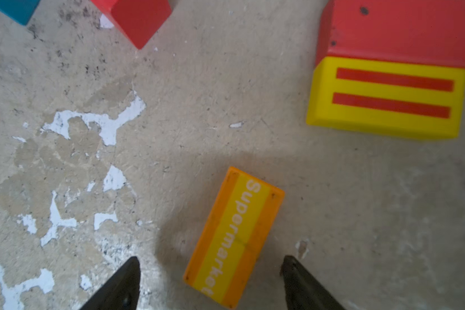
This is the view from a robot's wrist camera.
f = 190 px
**For someone opposite the camera, to bring the orange bar closer to the red block at 399,28, should I say move it to your right or left?**
left

**If this photo were rotated 360 degrees, which side would the red block at 399,28 be on, left or right?**
right

**To protect a centred gripper from the yellow block at 384,100, on which side should a bumper pad go, right or left?**
right

**A person stands across from the camera looking straight at it. To that person, is the yellow block at 384,100 on the left or right side of the orange bar?**
left

